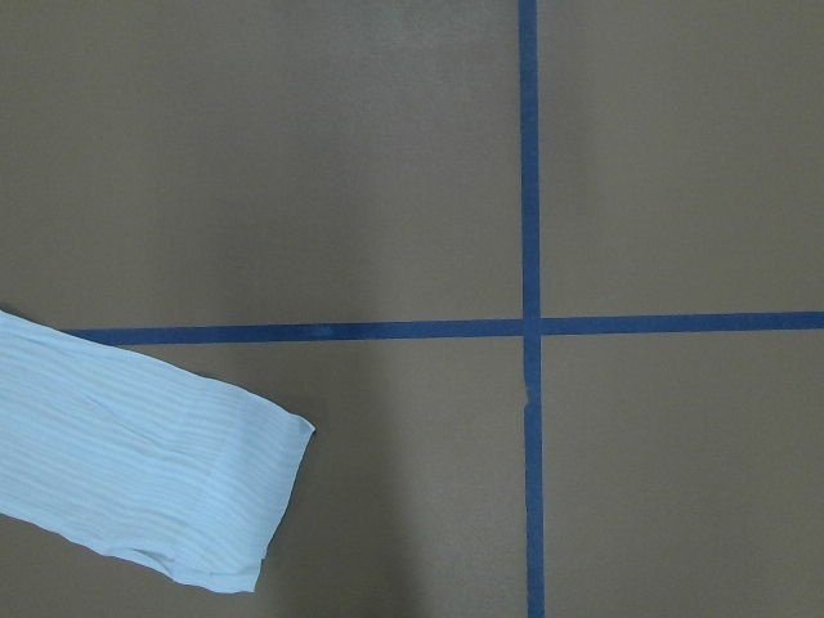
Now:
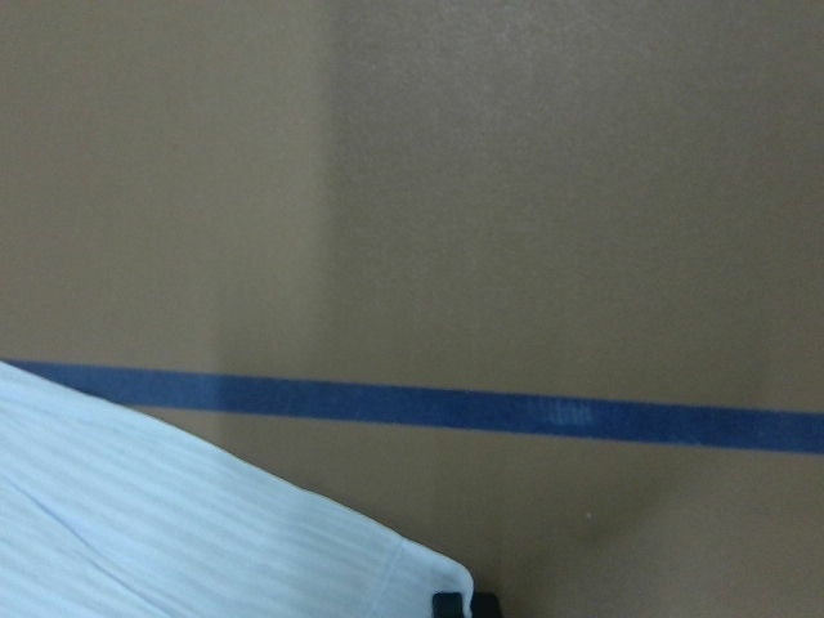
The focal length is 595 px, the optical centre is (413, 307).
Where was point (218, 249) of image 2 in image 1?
[162, 272]
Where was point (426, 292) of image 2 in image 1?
[254, 283]
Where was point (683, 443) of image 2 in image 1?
[369, 338]
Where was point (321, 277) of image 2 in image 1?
[208, 281]
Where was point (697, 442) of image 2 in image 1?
[375, 337]
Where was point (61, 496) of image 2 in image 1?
[96, 392]
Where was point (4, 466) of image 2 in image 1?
[68, 381]
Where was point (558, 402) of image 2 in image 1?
[315, 326]
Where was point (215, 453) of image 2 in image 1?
[167, 365]
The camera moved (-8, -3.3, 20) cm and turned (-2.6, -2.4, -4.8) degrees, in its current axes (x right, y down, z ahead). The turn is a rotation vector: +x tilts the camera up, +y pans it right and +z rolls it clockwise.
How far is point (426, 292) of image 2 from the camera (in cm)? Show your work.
Same point in image 1: (254, 283)
Lens distortion: small
Corrected for the turn = (254, 283) rotated by (2.6, 2.4, 4.8) degrees = (284, 244)
Shift in x = 284 - 426 = -142 px
Pixels from centre = 284 - 413 = -129 px
Depth = (focal length · move right - pixels from centre · move ahead) / shift = (595 · (-8) - (-129) · 20) / (-142) = (-4760 - (-2580)) / (-142) = -2180 / (-142) = 15.4 cm
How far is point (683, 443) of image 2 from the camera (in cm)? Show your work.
Same point in image 1: (369, 338)
Lens distortion: small
Corrected for the turn = (369, 338) rotated by (2.6, 2.4, 4.8) degrees = (393, 308)
Shift in x = 393 - 683 = -290 px
Pixels from centre = 393 - 413 = -20 px
Depth = (focal length · move right - pixels from centre · move ahead) / shift = (595 · (-8) - (-20) · 20) / (-290) = (-4760 - (-400)) / (-290) = -4360 / (-290) = 15.0 cm
